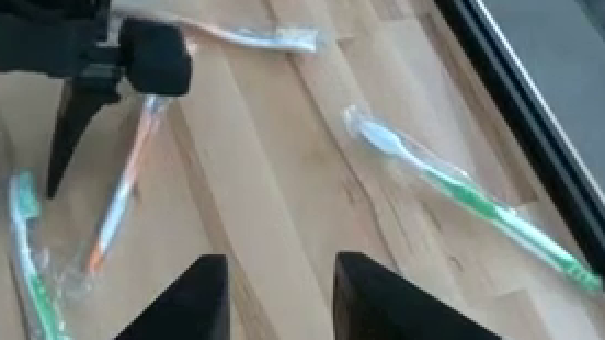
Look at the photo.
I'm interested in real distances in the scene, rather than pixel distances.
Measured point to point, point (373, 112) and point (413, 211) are 79 mm apart.
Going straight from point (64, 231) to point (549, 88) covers 1503 mm.
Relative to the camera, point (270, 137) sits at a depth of 491 mm.
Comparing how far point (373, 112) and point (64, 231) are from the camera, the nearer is point (64, 231).
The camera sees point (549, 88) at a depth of 1729 mm.
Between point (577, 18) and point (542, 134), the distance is 1478 mm.
